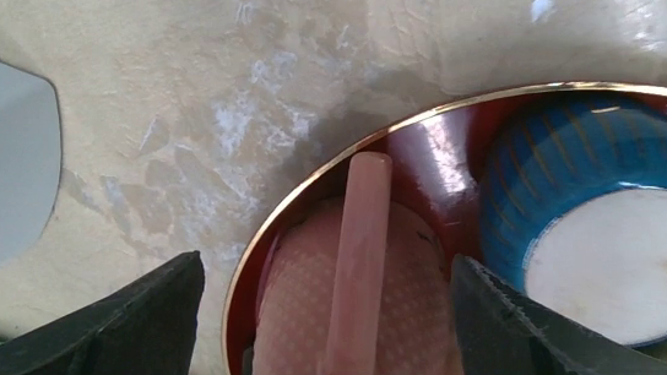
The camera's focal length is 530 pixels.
Is it false or true that the blue striped mug near (616, 200) lies on the side of the glossy pink mug near (352, 343) opposite the left?
true
Cropping steadily from the left border, which object starts losing pixels first: the glossy pink mug near (352, 343) or the blue striped mug near (616, 200)?
the glossy pink mug
